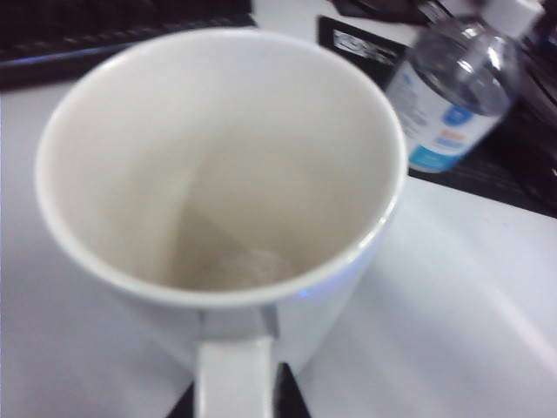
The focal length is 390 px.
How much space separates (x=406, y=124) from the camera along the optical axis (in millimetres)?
287

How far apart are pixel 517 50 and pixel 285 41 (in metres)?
0.21

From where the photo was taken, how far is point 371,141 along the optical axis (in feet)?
0.35

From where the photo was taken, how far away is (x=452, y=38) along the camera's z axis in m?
0.25

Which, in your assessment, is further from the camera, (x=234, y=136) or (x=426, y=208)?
(x=426, y=208)

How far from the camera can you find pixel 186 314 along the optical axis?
0.232 ft

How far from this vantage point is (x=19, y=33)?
212 mm

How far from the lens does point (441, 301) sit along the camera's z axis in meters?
0.25

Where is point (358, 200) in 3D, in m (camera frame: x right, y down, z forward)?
(0.022, -0.003, 0.122)

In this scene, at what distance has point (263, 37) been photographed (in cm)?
11.2

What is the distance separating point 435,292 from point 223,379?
20.8cm

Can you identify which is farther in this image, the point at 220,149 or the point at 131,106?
the point at 220,149

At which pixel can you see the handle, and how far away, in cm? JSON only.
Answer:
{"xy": [233, 375], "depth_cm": 7.4}

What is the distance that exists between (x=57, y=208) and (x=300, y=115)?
7.4 cm

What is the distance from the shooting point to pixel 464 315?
0.25 metres

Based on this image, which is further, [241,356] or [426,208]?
[426,208]

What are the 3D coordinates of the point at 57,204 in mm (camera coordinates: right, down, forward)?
(-45, -1, 78)

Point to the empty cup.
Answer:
(218, 166)

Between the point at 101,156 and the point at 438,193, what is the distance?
0.27 m
